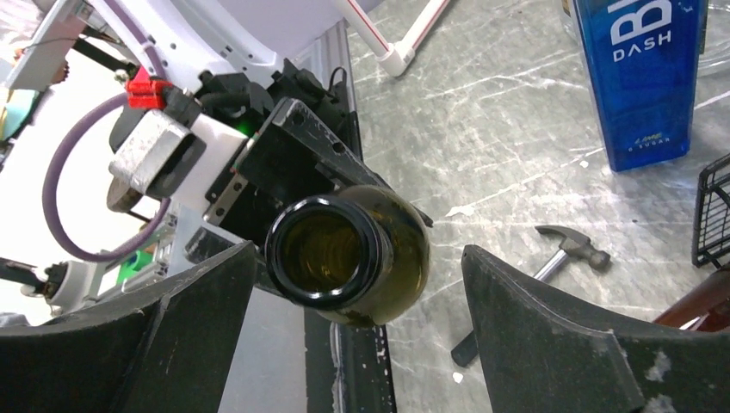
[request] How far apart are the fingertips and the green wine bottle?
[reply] 55 mm
